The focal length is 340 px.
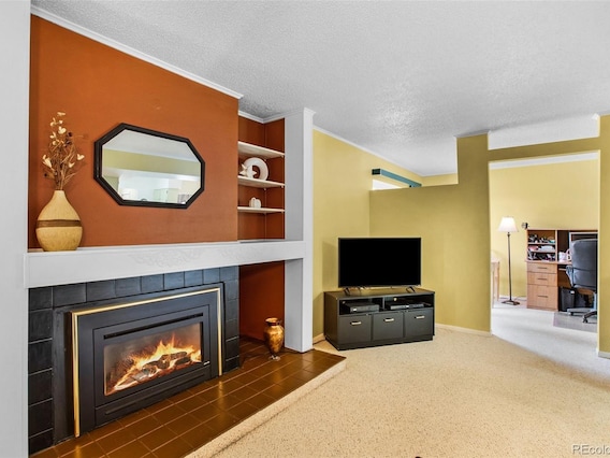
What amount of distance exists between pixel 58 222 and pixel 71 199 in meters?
0.27

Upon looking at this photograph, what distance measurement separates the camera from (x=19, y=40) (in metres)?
1.61

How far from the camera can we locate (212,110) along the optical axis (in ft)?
9.16

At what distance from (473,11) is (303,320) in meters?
2.79

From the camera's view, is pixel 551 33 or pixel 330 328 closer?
pixel 551 33

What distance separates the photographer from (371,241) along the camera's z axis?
160 inches

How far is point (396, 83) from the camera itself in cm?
278

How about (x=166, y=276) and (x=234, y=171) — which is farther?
(x=234, y=171)

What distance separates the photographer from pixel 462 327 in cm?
437

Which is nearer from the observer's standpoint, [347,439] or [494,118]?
[347,439]

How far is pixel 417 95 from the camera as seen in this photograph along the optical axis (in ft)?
9.99

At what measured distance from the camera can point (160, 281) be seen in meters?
2.35

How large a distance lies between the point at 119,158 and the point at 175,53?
32.2 inches

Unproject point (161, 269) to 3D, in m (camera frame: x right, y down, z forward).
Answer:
(-0.94, 0.27, 2.19)

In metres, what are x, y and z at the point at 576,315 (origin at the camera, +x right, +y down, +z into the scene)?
(4.11, 1.31, 5.19)

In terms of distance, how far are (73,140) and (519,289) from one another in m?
7.01

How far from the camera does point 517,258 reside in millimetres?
6200

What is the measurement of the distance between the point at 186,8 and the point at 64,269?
5.07 feet

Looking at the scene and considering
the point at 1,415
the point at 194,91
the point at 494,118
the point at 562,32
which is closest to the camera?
the point at 1,415

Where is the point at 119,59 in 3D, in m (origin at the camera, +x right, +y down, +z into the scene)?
(-1.23, -1.12, 2.20)

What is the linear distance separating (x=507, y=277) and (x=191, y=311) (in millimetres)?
5959

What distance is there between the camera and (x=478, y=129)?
4080 millimetres

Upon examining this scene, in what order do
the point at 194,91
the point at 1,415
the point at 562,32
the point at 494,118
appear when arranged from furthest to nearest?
the point at 494,118 > the point at 194,91 > the point at 562,32 > the point at 1,415
